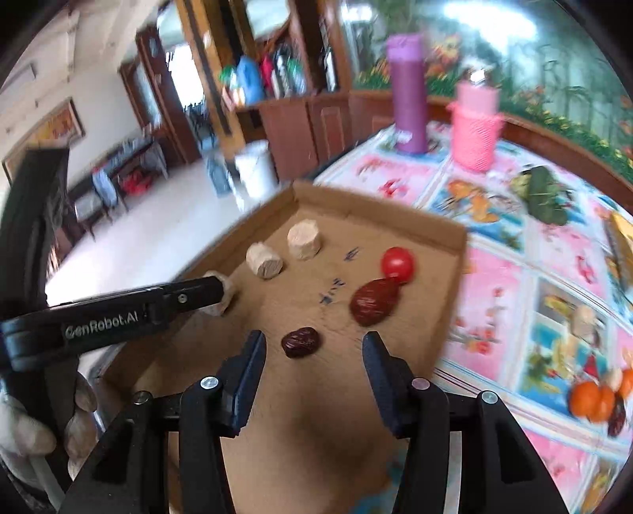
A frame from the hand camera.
If the wrinkled dark date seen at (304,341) were picked up and set down right beside the pink knitted jar, would it have moved mostly toward the camera or away from the camera?
Away from the camera.
Would the purple flask be cut away before the middle if you cropped the photo bit by bit from its right side?
Yes.
If a scanner read this picture from top to bottom, which of the pink knitted jar or the wrinkled dark date would get scanned first?
The pink knitted jar.
If the purple flask were pushed sideways until it fit snugly against the wrinkled dark date, which way would it travel in the photo, left or right?
Left.
Which side of the photo, bottom or top, should a crop start from so that the pink knitted jar disappears before the wrinkled dark date?
Top.
From the camera's view, can you rule out the pink knitted jar being to the left of the wrinkled dark date?
Yes.
